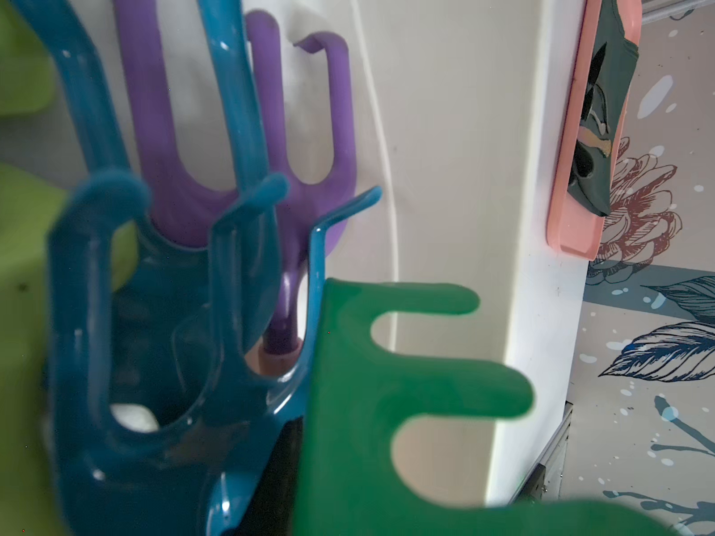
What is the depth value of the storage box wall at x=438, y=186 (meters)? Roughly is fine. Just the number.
0.10
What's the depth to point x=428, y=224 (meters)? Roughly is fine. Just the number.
0.11
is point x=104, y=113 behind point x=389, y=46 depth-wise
No
